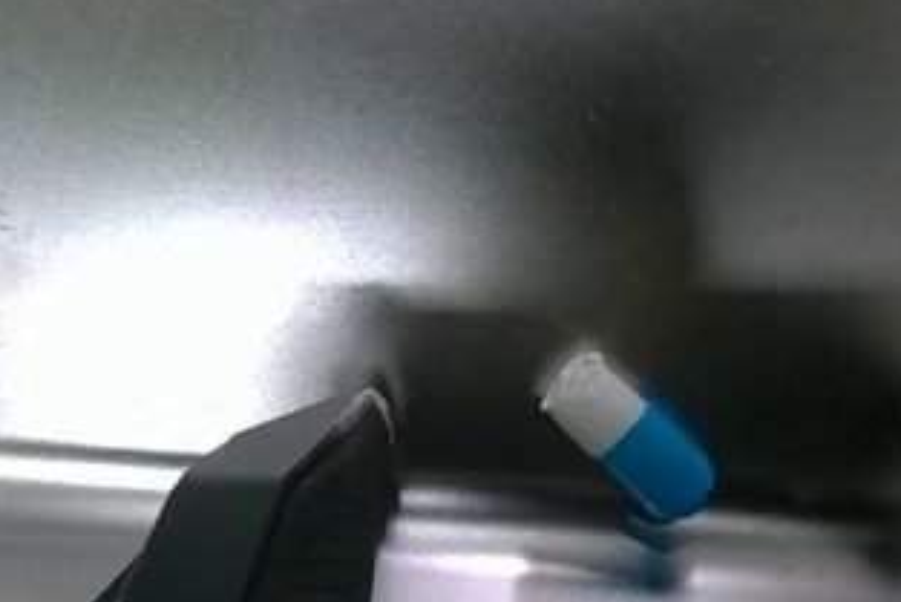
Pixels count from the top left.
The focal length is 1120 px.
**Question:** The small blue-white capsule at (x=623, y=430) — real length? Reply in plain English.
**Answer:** Judging from the image, the small blue-white capsule at (x=623, y=430) is about 0.7 inches long.

